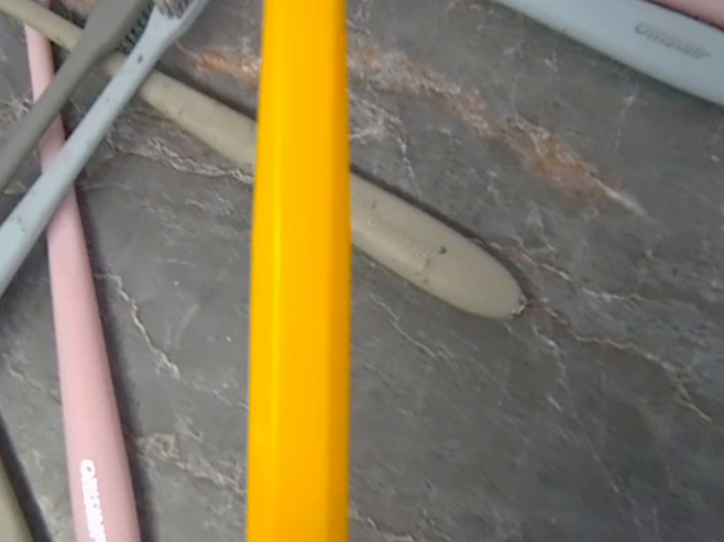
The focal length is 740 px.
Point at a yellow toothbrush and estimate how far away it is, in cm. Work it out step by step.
Pixel: (285, 299)
Edge pixels: (253, 301), (350, 302)
Apparent span = √((350 - 253)² + (302 - 301)²) = 97 px
True span ≈ 1.1 cm
Distance from the camera = focal length × true span / apparent span = 740 × 1.1 / 97 = 8.4 cm
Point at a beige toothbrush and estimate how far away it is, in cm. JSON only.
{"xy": [402, 235], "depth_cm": 18.0}
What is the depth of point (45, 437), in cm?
19.2
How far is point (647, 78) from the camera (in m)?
0.188
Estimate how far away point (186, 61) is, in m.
0.208
